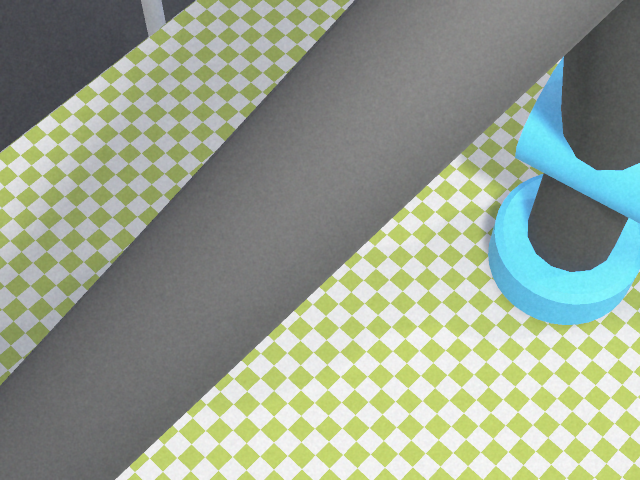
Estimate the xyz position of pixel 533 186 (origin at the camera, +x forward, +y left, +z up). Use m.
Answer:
(0.628, -0.117, 0.029)

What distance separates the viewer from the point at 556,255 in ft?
1.949

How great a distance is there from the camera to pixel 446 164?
300mm

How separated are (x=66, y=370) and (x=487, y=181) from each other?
0.384 m

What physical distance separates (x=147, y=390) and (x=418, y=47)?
128 mm

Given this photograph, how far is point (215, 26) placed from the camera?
0.723 meters

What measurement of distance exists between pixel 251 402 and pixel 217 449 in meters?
0.031

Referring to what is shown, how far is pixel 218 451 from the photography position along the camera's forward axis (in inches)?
23.41

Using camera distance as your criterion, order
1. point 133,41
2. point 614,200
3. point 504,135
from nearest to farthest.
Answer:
1. point 614,200
2. point 504,135
3. point 133,41

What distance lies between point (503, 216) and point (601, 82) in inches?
8.99

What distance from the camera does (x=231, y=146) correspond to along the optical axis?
1.005 ft

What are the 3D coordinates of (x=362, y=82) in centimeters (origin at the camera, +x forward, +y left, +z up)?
(27.8, -1.0, 3.8)

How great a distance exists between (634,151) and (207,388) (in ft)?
0.739

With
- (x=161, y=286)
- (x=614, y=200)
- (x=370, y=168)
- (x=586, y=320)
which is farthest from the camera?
(x=586, y=320)

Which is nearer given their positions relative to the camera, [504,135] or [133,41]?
[504,135]

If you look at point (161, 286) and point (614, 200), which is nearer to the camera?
point (161, 286)

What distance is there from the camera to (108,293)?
1.075 feet

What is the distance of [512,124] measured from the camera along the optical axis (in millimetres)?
689

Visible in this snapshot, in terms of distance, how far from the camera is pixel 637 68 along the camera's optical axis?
37.1cm

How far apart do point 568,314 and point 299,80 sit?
356 millimetres

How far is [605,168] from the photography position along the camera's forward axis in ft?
1.646

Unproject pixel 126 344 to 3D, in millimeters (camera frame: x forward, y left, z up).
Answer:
(323, 55, -29)
